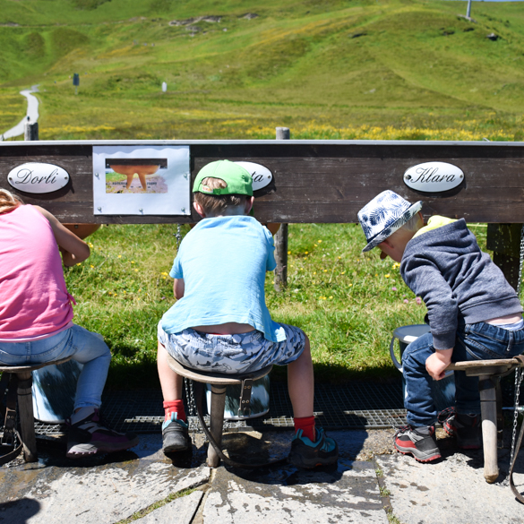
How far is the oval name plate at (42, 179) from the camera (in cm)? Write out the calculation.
Endpoints: (7, 175), (68, 180)
Actual span: about 31.7 cm
Span in pixels = sqrt((68 - 7)^2 + (180 - 175)^2) = 61 px
Focal length: about 590 px
Depth = focal length * actual span / span in pixels = 590 * 31.7 / 61 = 306.6 cm
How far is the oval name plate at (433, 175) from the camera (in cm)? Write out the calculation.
Endpoints: (403, 176), (464, 176)
Actual span: about 31.4 cm
Span in pixels = 464 - 403 = 61 px
Depth = focal length * actual span / span in pixels = 590 * 31.4 / 61 = 303.7 cm
